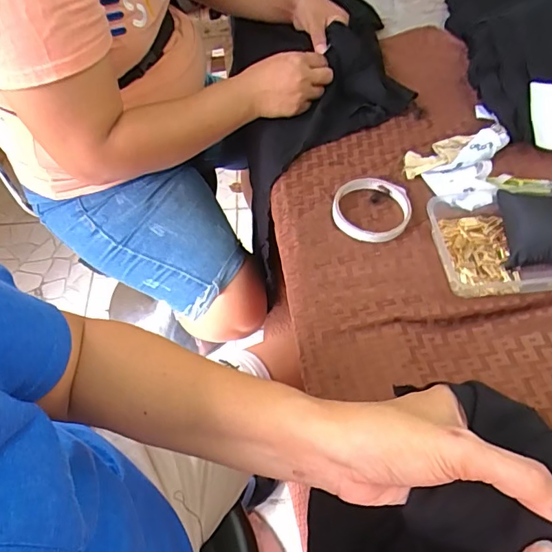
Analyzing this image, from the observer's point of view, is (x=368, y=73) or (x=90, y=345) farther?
(x=368, y=73)

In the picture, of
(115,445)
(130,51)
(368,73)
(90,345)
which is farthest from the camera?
(368,73)

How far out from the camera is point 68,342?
1.046 feet

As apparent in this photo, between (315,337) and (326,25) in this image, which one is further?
(326,25)

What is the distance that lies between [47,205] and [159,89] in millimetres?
268

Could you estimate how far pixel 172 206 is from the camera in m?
0.716

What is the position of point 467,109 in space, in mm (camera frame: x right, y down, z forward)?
(246, -213, 645)

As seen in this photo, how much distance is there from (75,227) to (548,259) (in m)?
0.635

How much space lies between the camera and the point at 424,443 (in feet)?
0.758

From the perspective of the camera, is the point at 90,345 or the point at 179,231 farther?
the point at 179,231

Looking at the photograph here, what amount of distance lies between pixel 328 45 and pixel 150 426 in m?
0.572

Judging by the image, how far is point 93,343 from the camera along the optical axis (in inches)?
13.12

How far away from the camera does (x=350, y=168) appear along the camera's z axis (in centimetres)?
58.5

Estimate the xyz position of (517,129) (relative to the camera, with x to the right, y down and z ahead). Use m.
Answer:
(0.283, -0.170, 0.589)

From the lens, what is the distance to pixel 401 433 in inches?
9.24

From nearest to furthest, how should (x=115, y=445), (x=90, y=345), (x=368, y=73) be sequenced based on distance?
(x=90, y=345)
(x=115, y=445)
(x=368, y=73)

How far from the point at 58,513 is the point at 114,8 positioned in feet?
1.735

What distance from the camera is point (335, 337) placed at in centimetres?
45.7

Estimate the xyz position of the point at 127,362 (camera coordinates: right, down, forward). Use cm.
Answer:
(-10.5, 6.1, 31.5)

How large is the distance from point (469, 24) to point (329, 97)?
0.895 feet

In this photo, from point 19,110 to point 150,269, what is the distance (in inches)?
11.06

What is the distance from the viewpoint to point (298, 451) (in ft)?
0.841

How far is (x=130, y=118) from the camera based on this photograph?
21.69 inches
